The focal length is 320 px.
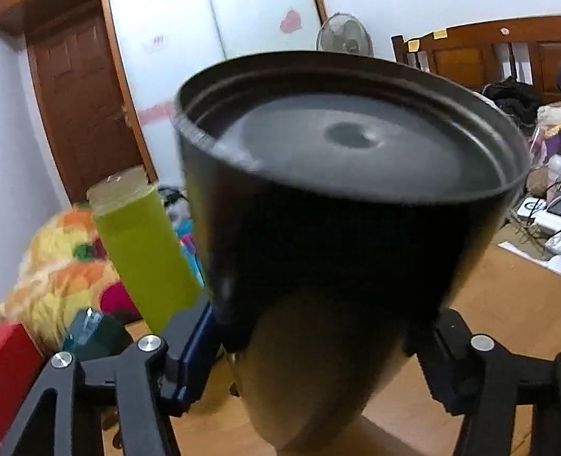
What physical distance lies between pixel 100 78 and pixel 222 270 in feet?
9.539

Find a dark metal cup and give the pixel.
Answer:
[343, 194]

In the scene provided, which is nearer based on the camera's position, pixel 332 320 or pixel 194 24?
pixel 332 320

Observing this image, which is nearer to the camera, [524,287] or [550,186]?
[524,287]

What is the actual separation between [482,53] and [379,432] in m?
1.457

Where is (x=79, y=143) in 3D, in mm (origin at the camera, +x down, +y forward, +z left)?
(-670, 2342, 1766)

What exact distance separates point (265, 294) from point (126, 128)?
2.835 meters

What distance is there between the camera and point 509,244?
54.2 cm

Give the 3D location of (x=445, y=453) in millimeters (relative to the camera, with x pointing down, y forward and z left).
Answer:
(139, 140, -92)

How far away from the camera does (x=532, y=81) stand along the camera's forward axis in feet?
2.905

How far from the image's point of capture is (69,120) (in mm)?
2242

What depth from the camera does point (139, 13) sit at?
1696 mm

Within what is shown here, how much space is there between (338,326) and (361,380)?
0.032 meters

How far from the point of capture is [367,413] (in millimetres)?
190

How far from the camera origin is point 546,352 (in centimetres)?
16.4

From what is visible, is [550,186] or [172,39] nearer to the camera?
[550,186]

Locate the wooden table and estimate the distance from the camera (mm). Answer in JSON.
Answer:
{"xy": [528, 294], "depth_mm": 220}

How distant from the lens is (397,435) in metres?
0.165

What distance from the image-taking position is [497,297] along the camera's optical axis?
0.774ft
